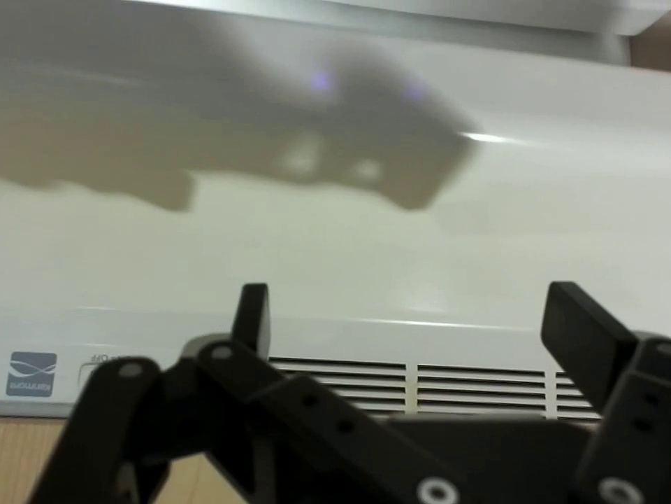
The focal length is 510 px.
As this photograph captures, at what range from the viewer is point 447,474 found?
7.3 centimetres

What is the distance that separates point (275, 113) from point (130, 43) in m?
0.05

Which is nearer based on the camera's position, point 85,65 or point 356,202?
point 85,65

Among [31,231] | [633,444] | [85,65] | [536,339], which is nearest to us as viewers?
[633,444]

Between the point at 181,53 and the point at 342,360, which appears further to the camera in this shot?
the point at 342,360

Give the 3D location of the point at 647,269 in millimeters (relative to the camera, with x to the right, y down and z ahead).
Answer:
(187, 10, 317)

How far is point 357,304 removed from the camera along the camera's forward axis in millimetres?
294

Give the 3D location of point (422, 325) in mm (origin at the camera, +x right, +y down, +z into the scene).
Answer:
(52, 44, 311)

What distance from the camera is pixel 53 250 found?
26.0 cm

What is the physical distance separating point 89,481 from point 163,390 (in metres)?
0.03

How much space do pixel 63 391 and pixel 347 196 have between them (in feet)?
0.62

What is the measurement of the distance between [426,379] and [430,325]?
3.2cm

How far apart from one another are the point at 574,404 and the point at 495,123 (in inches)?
8.42

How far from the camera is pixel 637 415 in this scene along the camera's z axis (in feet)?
0.30

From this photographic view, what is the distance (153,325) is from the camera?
283mm

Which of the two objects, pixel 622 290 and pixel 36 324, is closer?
pixel 36 324

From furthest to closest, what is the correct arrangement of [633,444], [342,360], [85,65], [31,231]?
[342,360] → [31,231] → [85,65] → [633,444]

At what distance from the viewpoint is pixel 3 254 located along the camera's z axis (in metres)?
0.26

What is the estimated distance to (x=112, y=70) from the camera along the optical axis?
0.16 meters

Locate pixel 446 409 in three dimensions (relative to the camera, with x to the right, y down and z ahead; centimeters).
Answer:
(6.6, 9.3, 30.8)

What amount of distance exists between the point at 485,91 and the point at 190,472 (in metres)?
0.23

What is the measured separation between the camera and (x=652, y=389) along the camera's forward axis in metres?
0.10

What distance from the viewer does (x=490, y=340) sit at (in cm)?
31.8
